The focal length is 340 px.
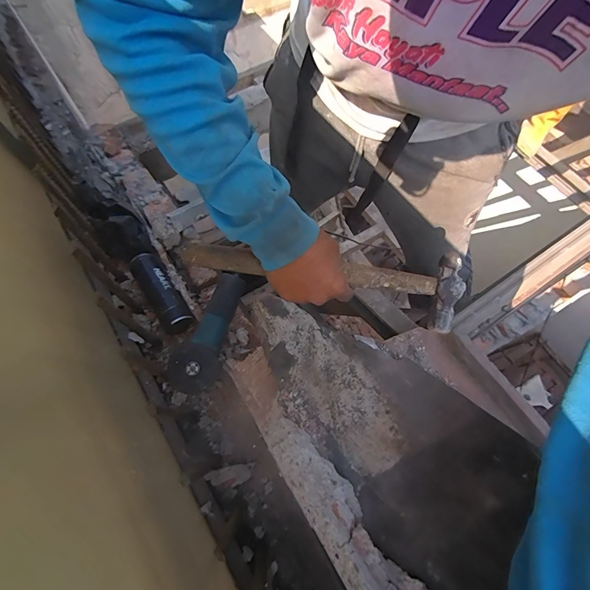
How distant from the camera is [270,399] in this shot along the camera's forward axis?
56.2 centimetres

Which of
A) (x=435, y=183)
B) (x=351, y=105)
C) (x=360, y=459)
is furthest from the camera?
(x=435, y=183)

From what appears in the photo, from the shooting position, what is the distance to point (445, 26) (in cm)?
24.8

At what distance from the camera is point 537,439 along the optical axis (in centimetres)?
42.5

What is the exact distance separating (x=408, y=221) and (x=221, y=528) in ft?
2.401

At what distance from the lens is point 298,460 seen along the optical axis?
407 millimetres

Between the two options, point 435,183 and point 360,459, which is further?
point 435,183

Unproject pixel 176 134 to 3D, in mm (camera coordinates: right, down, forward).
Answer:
(-101, -138, 289)

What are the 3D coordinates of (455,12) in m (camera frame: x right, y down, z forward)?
(0.112, -0.197, 0.234)

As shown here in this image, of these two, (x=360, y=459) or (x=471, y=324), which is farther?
(x=471, y=324)

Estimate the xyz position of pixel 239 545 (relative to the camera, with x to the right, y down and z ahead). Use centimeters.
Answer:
(-11.3, 50.9, 68.4)

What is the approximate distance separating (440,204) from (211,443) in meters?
0.685

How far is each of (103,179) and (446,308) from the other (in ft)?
3.417

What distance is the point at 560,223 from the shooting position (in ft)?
6.837

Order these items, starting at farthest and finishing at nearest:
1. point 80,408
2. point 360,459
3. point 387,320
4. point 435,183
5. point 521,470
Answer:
point 80,408 → point 387,320 → point 435,183 → point 360,459 → point 521,470

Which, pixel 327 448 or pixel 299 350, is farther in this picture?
pixel 299 350

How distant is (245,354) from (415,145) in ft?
1.834

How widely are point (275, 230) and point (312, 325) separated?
0.821ft

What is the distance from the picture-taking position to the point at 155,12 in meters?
0.248

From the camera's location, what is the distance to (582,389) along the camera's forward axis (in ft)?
0.759

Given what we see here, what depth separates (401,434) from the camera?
1.388ft

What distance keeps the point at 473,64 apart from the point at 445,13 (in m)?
0.058

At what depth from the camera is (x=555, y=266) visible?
630mm
